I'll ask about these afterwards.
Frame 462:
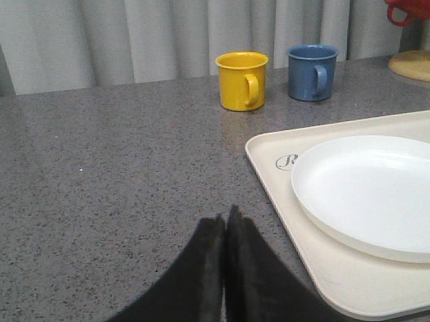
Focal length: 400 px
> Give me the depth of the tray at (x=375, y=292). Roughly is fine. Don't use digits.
Two hundred ninety millimetres.
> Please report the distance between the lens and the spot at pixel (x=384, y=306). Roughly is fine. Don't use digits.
Two hundred eighty millimetres.
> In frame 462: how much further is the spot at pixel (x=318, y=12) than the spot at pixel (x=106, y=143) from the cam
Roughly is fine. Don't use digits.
Two hundred fifteen millimetres.
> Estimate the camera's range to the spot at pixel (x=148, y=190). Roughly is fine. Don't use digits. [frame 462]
Four hundred twenty-one millimetres.
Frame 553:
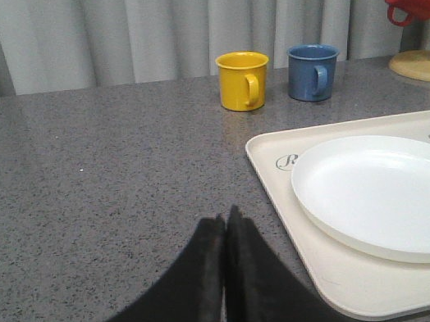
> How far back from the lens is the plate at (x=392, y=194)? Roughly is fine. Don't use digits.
Three hundred eighty-six millimetres.
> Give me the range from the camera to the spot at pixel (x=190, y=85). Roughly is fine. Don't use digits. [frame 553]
Seven hundred millimetres.
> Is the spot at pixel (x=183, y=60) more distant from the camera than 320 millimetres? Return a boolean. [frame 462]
True
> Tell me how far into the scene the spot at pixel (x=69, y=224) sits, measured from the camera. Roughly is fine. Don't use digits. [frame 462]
Three hundred seventy-nine millimetres.
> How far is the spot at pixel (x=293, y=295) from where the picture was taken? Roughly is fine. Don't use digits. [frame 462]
Seventy-five millimetres.
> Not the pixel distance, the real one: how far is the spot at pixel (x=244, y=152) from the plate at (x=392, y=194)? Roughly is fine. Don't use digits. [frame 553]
One hundred seventy millimetres.
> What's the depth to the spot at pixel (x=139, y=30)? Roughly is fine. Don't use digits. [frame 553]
Six hundred seventy-one millimetres.
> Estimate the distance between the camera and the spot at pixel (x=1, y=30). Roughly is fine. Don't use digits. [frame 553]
Six hundred thirty-eight millimetres.
